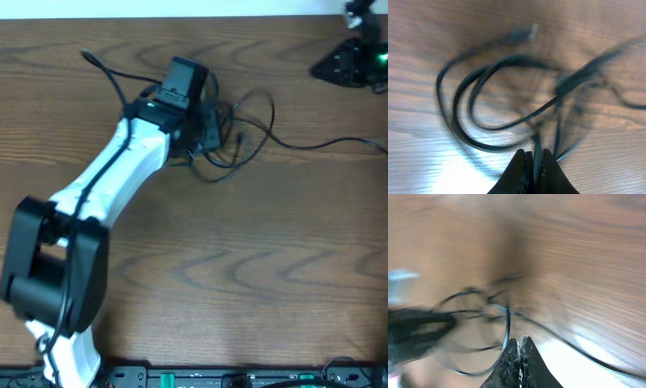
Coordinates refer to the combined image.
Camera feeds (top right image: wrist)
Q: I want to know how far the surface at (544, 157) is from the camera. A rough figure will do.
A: 3in
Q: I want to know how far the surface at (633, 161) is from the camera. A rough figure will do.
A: 9in
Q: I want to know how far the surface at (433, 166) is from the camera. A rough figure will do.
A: 7in
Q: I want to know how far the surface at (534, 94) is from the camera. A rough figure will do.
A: 7in
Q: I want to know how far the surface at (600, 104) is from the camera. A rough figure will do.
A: 8in
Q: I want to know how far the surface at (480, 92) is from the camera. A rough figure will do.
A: 7in
